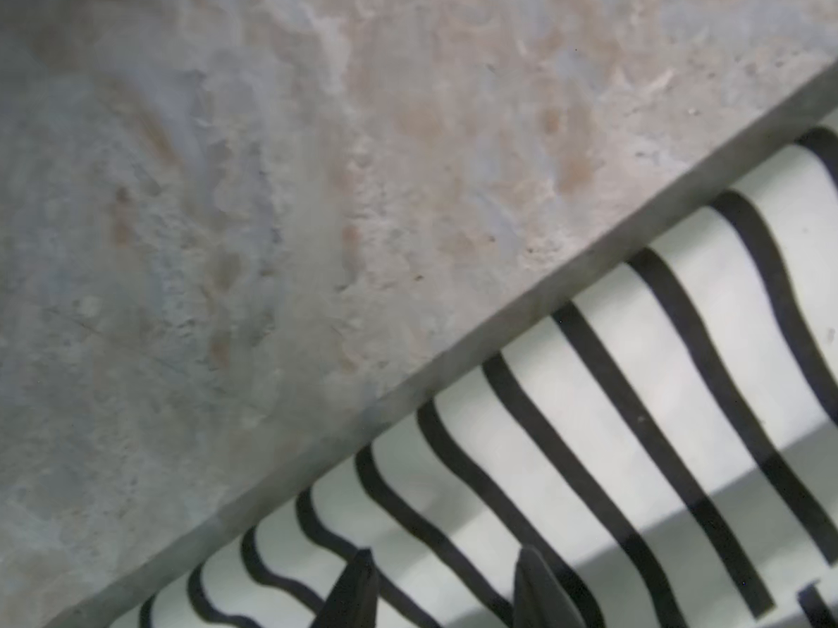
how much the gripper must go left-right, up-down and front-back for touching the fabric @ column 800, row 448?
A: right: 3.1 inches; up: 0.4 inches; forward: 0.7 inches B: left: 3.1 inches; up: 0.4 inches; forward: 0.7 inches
A
